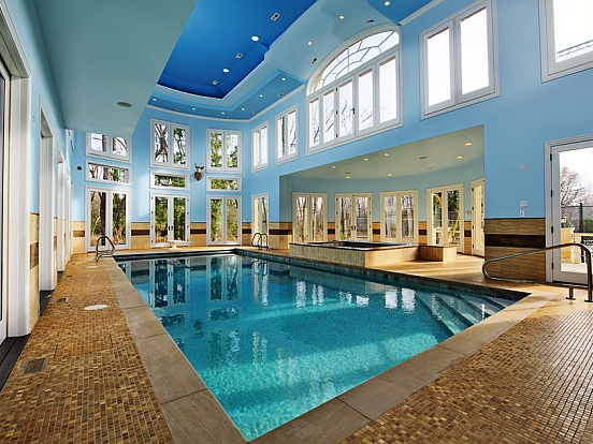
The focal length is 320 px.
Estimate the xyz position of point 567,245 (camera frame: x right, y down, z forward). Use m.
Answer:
(3.33, 0.28, 3.79)

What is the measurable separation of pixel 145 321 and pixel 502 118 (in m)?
6.23

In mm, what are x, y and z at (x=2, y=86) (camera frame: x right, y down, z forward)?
(-2276, -1055, 2523)

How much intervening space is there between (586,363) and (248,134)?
13121 mm

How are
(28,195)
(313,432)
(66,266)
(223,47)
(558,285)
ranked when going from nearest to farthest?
(313,432) < (28,195) < (558,285) < (66,266) < (223,47)

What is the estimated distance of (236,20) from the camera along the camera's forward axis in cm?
789

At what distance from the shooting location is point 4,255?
2494 millimetres

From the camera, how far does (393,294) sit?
17.0 ft

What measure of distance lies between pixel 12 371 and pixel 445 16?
26.8 feet

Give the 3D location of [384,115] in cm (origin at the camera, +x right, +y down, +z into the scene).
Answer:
(215, -262, 770)

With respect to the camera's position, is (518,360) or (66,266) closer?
(518,360)

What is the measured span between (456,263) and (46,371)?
779cm

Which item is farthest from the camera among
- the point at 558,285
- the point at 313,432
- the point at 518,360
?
the point at 558,285

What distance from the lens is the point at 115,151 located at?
1140 centimetres

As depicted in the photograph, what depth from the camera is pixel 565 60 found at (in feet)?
15.4

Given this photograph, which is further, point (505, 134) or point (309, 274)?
point (309, 274)

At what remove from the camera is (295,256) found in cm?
900

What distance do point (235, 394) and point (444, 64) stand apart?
6968 mm

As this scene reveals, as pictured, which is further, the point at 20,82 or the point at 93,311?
the point at 93,311

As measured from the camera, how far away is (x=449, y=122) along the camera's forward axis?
619 cm

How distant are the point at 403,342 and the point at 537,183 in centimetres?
385

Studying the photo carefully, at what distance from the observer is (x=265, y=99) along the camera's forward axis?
11489 mm

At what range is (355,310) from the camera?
435 cm
